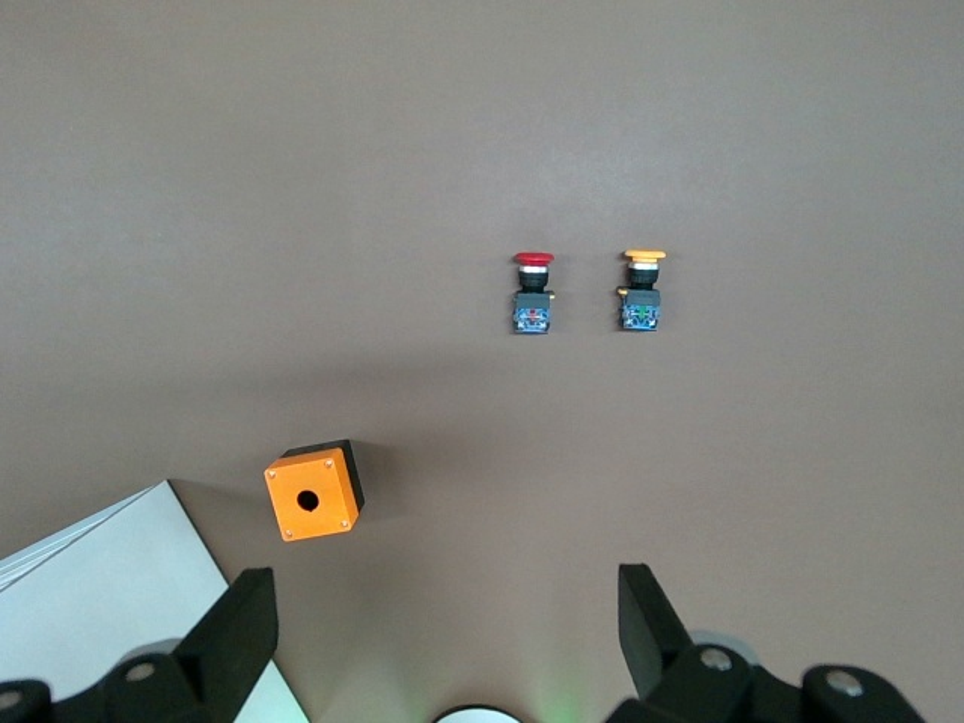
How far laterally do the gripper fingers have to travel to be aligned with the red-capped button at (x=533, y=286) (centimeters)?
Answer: 6.2 cm right.
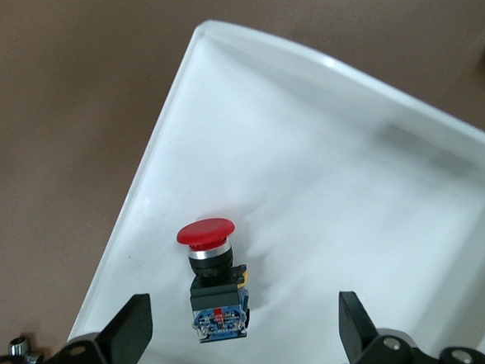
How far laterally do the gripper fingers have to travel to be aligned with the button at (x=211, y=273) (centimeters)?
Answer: 2.4 cm left.
